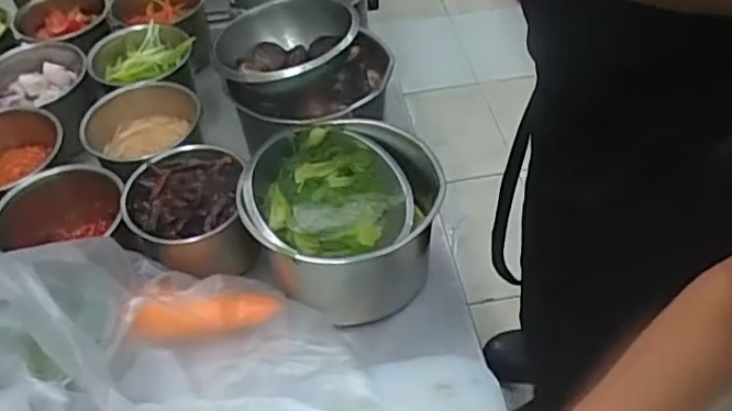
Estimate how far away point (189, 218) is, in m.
0.611
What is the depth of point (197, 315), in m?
0.573
